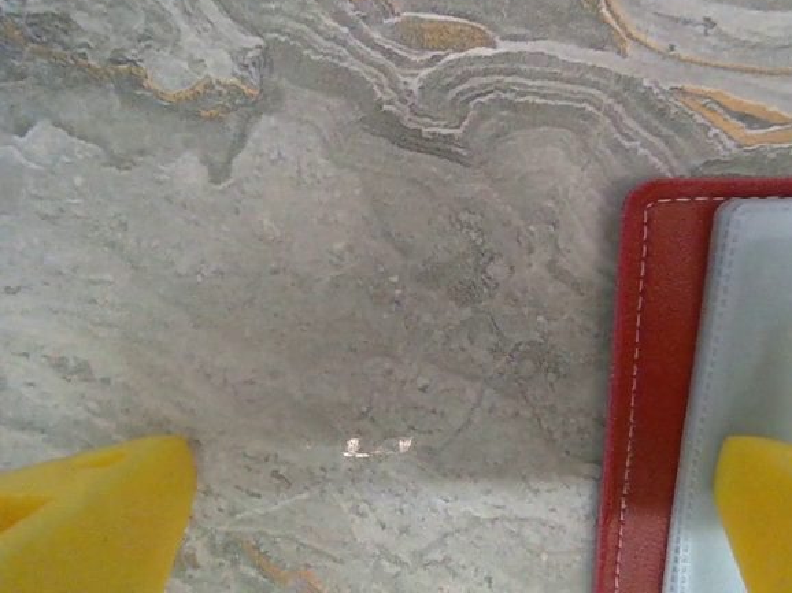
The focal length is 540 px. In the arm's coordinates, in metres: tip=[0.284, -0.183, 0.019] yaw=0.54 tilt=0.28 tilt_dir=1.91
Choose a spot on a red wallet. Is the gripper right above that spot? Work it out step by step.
Red wallet: at (667, 212)
Where the gripper would land: (450, 448)
Gap right in the image ≈ 0.037 m
Gap up in the image ≈ 0.043 m
Image right, in the arm's axes = (cos(yaw), sin(yaw)) = (cos(0.54), sin(0.54)) = (0.858, 0.514)
Image up, in the arm's axes = (-sin(yaw), cos(yaw)) = (-0.514, 0.858)
Move = gap right * image right + gap up * image up = 0.037 * (0.858, 0.514) + 0.043 * (-0.514, 0.858) = (0.010, 0.056) m
Target = tip + move = (0.284, -0.183) + (0.010, 0.056) = (0.294, -0.127) m
Distance to move = sqrt(0.010^2 + 0.056^2) = 0.057 m
Lined up (within 0.02 m)? 0.057 >= 0.02, so no
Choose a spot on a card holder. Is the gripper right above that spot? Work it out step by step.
Card holder: at (787, 343)
Where the gripper would land: (450, 448)
Gap right in the image ≈ 0.058 m
Gap up in the image ≈ 0.021 m
Image right, in the arm's axes = (cos(yaw), sin(yaw)) = (cos(0.54), sin(0.54)) = (0.858, 0.514)
Image up, in the arm's axes = (-sin(yaw), cos(yaw)) = (-0.514, 0.858)
Move = gap right * image right + gap up * image up = 0.058 * (0.858, 0.514) + 0.021 * (-0.514, 0.858) = (0.039, 0.048) m
Target = tip + move = (0.284, -0.183) + (0.039, 0.048) = (0.323, -0.135) m
Distance to move = sqrt(0.039^2 + 0.048^2) = 0.062 m
Lined up (within 0.02 m)? 0.062 >= 0.02, so no
